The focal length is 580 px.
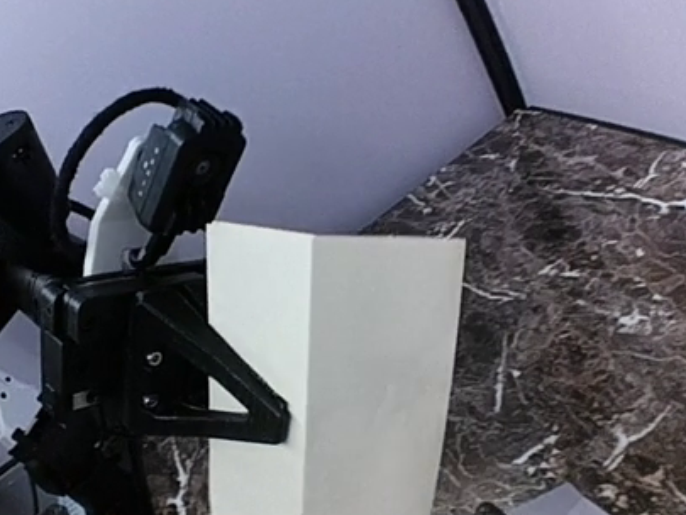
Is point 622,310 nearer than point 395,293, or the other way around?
point 395,293

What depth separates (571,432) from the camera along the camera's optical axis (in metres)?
0.42

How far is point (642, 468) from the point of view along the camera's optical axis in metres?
0.36

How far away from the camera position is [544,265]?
1.869 ft

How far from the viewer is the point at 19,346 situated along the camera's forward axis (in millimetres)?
655

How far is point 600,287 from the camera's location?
20.13 inches

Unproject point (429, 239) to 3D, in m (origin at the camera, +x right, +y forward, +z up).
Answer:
(0.030, 0.203, 0.006)

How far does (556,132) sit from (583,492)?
0.51m

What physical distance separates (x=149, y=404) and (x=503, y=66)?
0.78 meters

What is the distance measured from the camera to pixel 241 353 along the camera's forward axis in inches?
8.76

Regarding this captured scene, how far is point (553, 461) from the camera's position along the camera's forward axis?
40.4 centimetres

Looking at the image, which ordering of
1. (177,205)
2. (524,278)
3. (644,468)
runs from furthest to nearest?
(524,278) > (644,468) > (177,205)

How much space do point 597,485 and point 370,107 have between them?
0.57 meters

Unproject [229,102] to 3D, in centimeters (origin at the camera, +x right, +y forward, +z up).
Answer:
(-13.9, 69.7, 19.4)

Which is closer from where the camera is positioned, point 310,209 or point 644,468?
point 644,468

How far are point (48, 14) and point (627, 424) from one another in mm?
701

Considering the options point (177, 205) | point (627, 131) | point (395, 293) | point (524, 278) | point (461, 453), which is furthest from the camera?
point (627, 131)

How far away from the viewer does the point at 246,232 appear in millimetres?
215

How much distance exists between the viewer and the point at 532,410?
1.474ft

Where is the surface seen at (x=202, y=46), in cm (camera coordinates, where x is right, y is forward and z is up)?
(-16.6, 65.7, 25.6)

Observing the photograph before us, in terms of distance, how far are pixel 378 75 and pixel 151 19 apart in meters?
0.32

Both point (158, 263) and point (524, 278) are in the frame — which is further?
point (524, 278)

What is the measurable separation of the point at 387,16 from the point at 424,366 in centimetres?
66.2
